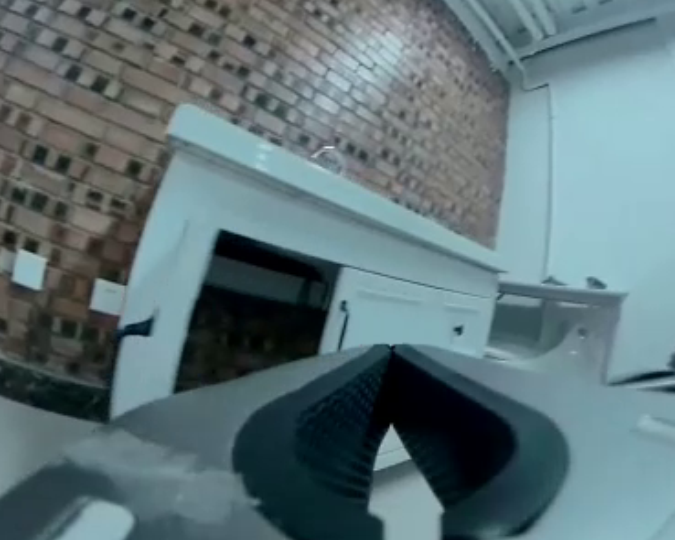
1. Range to the spot at pixel (141, 171) (centimeters)? No need to be exact. Just the number.
69
2. Range to the open cabinet at (247, 304) (centimeters)? No need to be exact. Just the number.
90
3. Range to the spot at pixel (560, 204) (centimeters)? No need to be exact. Just the number.
135
4. Range to the spot at pixel (586, 198) (centimeters)? No need to be exact. Just the number.
121
5. Range to the spot at pixel (187, 26) (centimeters)? No need to be exact. Just the number.
63
6. Range to the spot at pixel (494, 324) (centimeters)? No need to be exact. Just the number.
162
